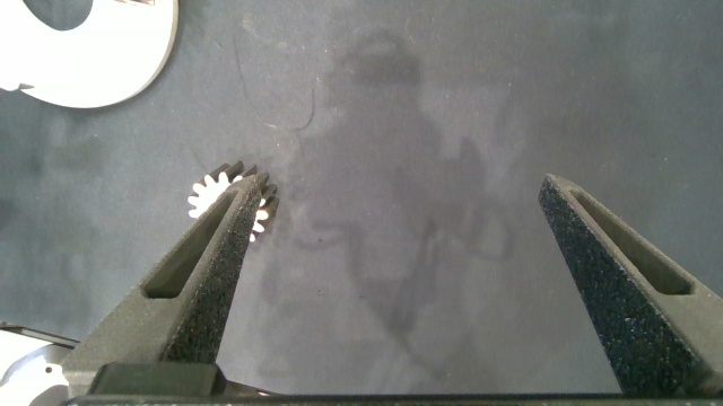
[INFO] pixel 703,347 observed depth: 6.6 cm.
[INFO] pixel 68,248 distance from viewpoint: 27.6 cm.
[INFO] pixel 511,205 observed depth: 25.6 cm.
[INFO] range to pixel 586,244: 9.7 cm.
[INFO] measured depth of pixel 268,350: 30.4 cm.
[INFO] pixel 68,248–pixel 703,347 distance: 35.5 cm.
